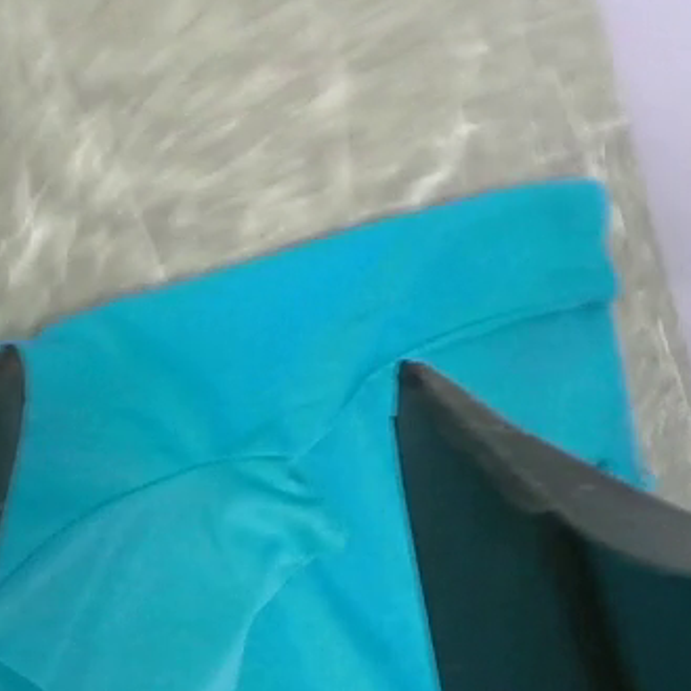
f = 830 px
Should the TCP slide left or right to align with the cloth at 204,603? Left.
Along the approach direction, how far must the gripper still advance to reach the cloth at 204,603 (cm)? About 4.1 cm.
